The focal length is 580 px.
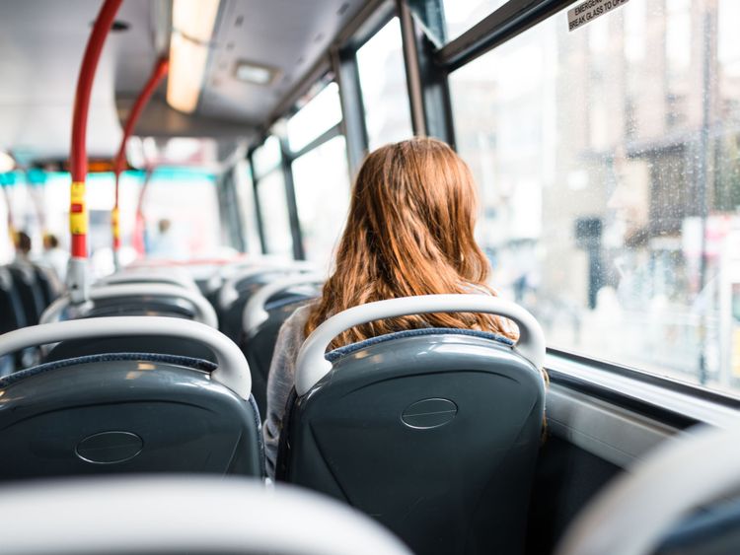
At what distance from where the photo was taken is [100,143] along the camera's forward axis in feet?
31.5

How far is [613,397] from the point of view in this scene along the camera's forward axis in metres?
1.34

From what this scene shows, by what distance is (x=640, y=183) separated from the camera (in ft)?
5.64

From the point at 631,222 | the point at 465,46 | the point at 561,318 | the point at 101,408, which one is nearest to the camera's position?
the point at 101,408

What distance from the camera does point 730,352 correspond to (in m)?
1.41

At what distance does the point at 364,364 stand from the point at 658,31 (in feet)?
4.55

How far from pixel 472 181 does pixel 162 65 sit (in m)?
3.47

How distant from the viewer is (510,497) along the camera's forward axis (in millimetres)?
1090

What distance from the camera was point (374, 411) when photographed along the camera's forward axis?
0.92 m

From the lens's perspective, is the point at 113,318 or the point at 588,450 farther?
the point at 588,450

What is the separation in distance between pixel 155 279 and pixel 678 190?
2.13m

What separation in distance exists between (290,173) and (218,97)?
1088 millimetres

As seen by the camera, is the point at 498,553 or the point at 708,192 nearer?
the point at 498,553

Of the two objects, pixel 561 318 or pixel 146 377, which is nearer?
pixel 146 377

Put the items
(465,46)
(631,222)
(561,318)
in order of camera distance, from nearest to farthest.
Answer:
(631,222) < (561,318) < (465,46)

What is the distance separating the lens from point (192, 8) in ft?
11.5

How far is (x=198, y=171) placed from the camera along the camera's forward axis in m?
12.1

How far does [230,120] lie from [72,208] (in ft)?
13.6

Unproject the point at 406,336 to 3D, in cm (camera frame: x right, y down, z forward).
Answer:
(6, 10, 93)

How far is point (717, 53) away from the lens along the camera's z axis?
1.47 metres

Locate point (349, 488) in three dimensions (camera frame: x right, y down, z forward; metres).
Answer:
(-0.03, 0.36, 1.00)

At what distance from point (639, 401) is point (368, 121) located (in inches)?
126

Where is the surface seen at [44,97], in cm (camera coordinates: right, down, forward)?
(-342, -190, 611)
